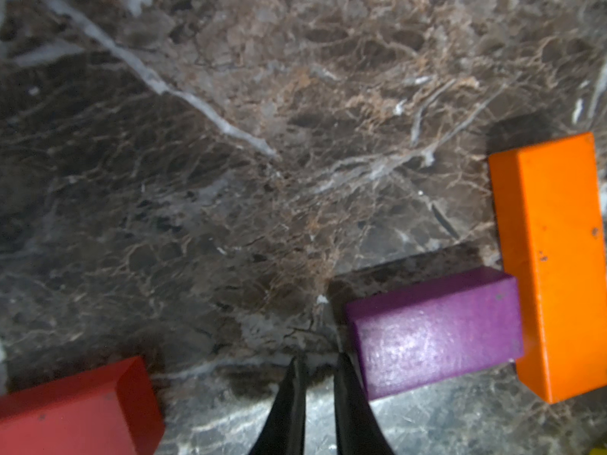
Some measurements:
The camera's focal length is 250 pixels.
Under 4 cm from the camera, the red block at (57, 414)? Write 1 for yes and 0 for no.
0
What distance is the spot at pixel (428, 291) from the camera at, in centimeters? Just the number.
8.8
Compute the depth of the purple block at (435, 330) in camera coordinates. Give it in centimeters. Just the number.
8.5
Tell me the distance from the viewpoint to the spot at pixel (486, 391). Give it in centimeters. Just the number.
10.5
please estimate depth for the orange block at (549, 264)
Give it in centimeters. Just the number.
8.4
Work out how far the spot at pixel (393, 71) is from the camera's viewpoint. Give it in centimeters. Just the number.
8.8
